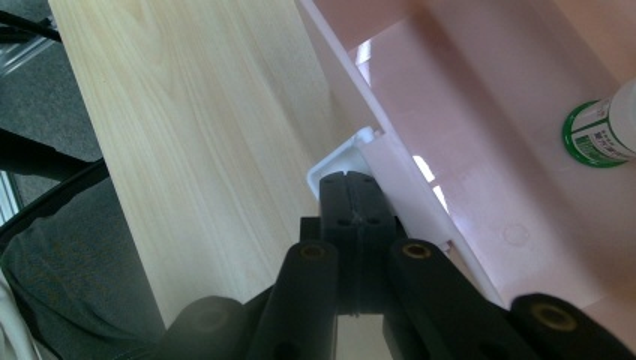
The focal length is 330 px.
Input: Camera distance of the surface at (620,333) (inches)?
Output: 7.0 in
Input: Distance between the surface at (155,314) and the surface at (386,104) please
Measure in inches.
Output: 12.1 in
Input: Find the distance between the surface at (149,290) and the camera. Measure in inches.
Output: 12.7 in
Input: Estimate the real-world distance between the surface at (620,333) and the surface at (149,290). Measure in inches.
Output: 14.4 in
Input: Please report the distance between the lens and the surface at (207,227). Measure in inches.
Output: 9.1 in
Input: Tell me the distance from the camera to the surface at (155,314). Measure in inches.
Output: 13.1 in
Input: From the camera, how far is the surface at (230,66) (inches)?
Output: 9.5 in
